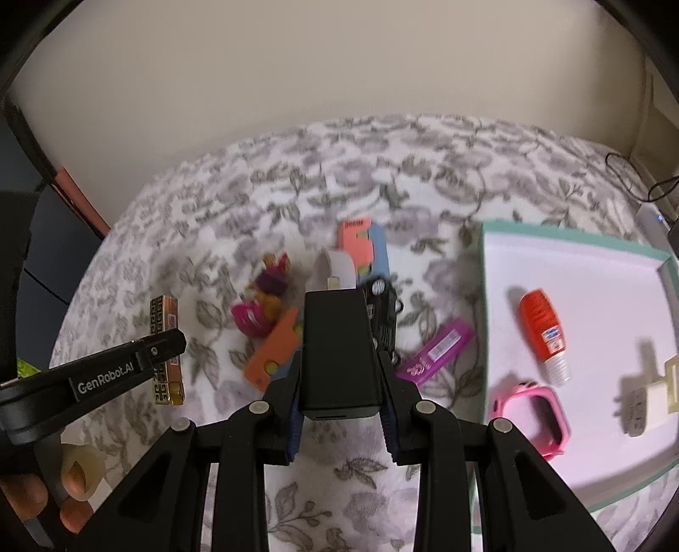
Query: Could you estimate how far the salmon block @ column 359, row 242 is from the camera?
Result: 22.3 centimeters
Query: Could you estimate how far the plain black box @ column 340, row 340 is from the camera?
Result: 10.0 centimeters
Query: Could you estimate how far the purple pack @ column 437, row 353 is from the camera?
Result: 16.7 centimeters
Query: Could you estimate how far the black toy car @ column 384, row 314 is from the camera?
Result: 17.8 centimeters
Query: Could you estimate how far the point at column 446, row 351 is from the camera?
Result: 16.6 centimeters
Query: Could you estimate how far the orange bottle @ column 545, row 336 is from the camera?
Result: 13.8 centimeters
